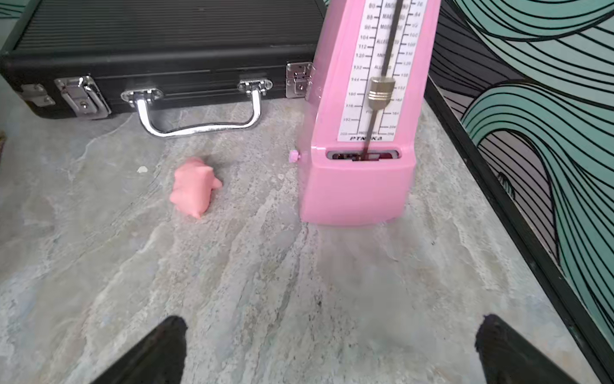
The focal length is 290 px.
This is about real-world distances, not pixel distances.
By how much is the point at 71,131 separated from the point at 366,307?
0.303 meters

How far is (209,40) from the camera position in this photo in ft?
0.916

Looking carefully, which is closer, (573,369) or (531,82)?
(573,369)

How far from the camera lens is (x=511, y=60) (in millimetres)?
294

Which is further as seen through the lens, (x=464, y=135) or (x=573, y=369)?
(x=464, y=135)

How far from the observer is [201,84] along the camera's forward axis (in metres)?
0.296

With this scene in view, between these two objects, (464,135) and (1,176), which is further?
(464,135)

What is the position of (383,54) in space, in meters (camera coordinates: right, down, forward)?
(0.048, -0.079, 0.171)

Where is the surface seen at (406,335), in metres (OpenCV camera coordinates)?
(0.075, 0.099, 0.223)

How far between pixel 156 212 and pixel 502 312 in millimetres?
296

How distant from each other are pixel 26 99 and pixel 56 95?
2.3 centimetres

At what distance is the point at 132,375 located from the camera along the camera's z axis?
3.19 inches

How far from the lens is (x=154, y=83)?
0.282 meters

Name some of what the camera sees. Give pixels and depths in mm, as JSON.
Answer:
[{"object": "pink metronome", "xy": [370, 66], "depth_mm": 176}]

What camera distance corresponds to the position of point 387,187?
0.240 meters

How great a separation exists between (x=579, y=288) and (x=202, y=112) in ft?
1.323

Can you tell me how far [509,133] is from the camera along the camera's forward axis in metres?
0.309

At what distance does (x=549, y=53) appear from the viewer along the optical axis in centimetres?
25.7
